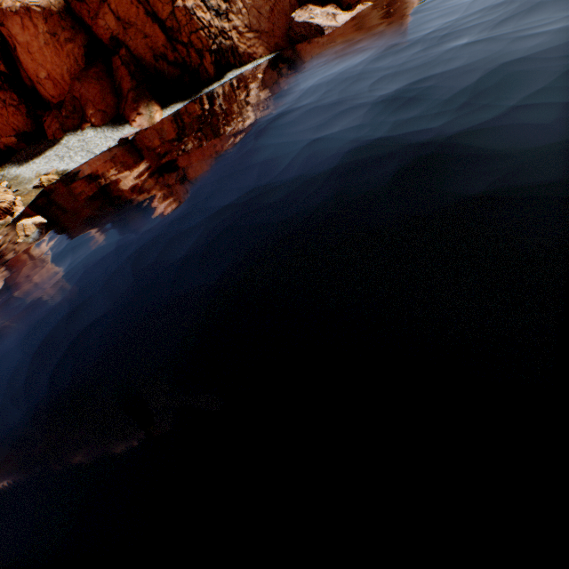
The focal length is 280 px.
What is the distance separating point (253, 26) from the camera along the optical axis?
116 ft

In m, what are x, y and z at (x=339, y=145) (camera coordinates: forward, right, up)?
(13.41, 2.58, 6.56)

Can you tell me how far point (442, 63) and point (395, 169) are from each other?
408 inches

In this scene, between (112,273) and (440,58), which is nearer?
(112,273)

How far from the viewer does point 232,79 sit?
34.6m

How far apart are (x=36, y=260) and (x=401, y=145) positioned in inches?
831

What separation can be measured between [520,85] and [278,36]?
3511 centimetres

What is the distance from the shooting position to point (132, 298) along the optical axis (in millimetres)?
11078

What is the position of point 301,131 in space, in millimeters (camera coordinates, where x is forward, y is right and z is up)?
(16266, 991, 8768)

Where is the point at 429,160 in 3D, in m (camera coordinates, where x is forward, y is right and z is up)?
(10.17, 5.20, 4.43)

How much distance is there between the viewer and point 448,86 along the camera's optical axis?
1351cm

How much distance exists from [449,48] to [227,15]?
31022 millimetres

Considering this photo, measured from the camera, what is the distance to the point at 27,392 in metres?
9.54

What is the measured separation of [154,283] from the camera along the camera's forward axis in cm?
1124

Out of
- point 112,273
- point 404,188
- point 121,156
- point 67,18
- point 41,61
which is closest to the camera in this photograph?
point 404,188

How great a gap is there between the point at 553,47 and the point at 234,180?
1547cm

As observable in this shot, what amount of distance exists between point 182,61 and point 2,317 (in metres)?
36.5

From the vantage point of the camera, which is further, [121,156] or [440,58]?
[121,156]

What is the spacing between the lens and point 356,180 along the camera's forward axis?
11.0m

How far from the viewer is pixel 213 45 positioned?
3441 centimetres

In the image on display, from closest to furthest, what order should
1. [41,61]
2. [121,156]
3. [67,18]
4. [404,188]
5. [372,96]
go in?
[404,188]
[372,96]
[121,156]
[67,18]
[41,61]

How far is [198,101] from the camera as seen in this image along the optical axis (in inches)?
1292
